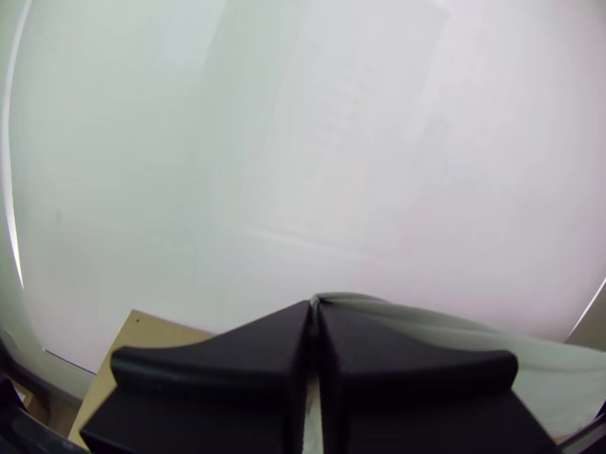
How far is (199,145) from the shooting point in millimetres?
407

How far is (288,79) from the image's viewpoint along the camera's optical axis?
374mm

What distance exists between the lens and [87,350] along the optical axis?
0.589 m

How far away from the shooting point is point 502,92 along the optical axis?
37.9cm

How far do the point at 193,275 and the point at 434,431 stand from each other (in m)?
0.517

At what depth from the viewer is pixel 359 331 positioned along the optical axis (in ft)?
0.212

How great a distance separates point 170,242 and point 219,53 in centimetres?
31.9

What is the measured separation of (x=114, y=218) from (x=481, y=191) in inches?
26.08

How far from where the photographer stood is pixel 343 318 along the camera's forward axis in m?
0.076

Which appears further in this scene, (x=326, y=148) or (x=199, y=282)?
(x=199, y=282)

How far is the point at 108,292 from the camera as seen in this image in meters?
0.512

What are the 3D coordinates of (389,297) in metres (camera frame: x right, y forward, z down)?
(0.166, 0.535, 0.136)

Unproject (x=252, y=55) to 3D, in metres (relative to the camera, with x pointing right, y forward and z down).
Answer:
(-0.073, 0.357, -0.243)

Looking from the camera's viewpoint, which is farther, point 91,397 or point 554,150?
point 554,150

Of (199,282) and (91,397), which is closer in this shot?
(91,397)

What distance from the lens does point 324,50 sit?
14.10 inches

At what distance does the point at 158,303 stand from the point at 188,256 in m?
0.145

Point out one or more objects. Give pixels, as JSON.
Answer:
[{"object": "shirt", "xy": [555, 378]}]
